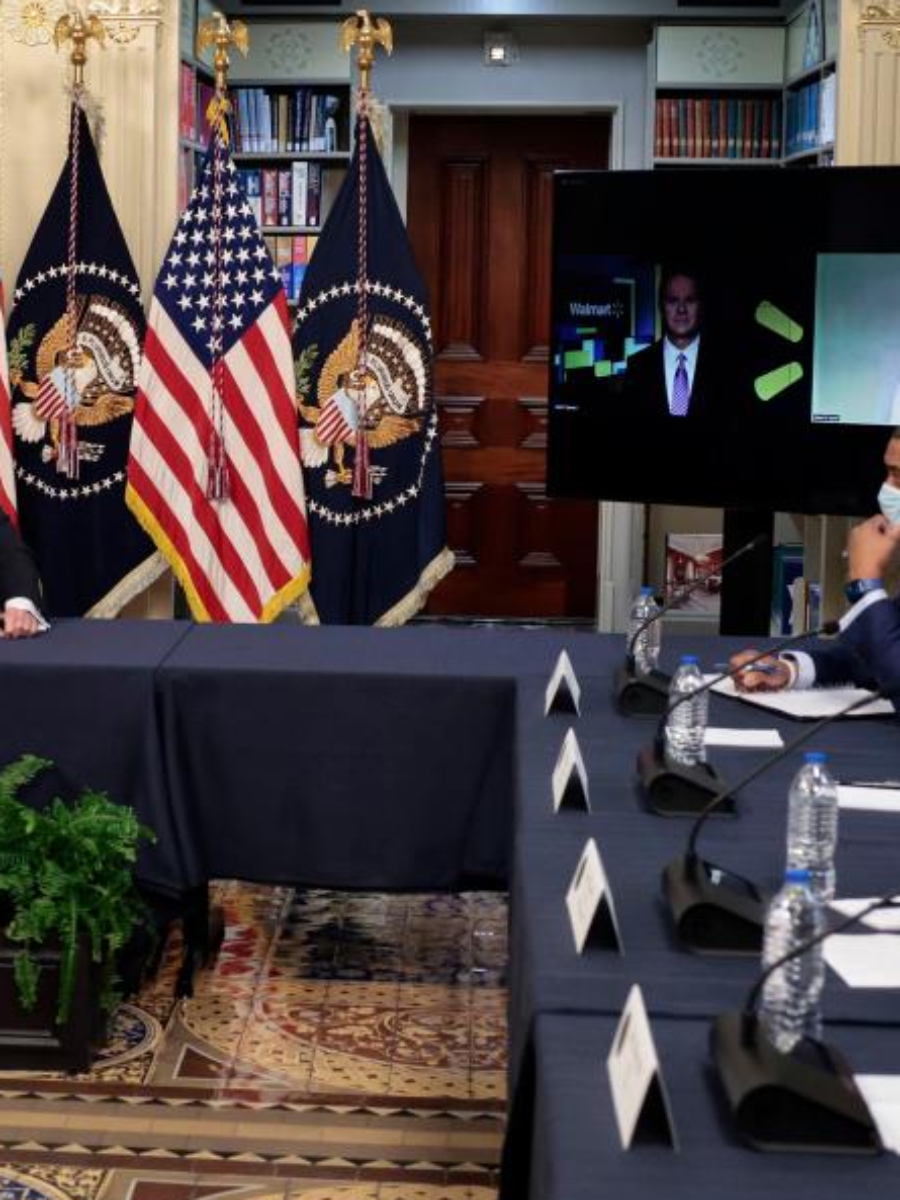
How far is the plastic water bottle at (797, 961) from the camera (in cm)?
235.5
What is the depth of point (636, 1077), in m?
2.088
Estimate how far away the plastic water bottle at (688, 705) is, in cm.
386.5
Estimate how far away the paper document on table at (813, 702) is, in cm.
459.4
